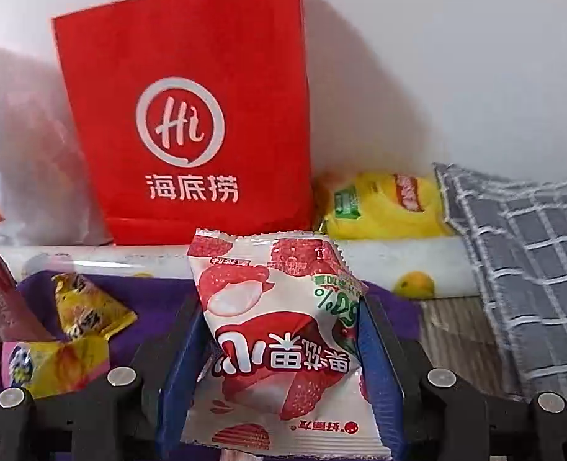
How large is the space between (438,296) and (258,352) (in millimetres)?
272

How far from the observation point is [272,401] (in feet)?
0.32

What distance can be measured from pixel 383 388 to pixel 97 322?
287mm

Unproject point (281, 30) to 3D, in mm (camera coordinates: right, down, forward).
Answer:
(-1, -145, 251)

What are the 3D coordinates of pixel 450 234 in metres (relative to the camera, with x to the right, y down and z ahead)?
(0.171, 0.005, 0.367)

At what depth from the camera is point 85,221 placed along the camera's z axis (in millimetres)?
404

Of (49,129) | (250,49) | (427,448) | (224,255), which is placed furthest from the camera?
(49,129)

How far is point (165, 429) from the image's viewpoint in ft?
0.22

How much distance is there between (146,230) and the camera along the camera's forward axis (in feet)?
1.27

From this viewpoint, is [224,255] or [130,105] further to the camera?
[130,105]

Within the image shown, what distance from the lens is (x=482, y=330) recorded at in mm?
300

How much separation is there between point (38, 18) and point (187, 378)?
1.535 ft

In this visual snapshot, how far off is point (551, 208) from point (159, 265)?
1.307 feet

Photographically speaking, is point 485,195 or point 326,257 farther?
point 485,195

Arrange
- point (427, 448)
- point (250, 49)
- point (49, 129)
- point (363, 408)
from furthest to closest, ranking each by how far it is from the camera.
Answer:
1. point (49, 129)
2. point (250, 49)
3. point (363, 408)
4. point (427, 448)

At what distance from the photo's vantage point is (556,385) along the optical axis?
0.20 meters

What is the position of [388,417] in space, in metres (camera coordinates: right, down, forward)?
(0.023, 0.042, 0.076)

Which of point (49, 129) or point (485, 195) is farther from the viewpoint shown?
point (49, 129)

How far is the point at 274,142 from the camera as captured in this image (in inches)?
12.28

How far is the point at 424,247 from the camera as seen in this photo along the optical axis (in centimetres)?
33.4

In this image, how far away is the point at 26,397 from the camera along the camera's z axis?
6.5 cm

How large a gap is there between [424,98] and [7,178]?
0.46 metres

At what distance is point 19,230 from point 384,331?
1.366 feet
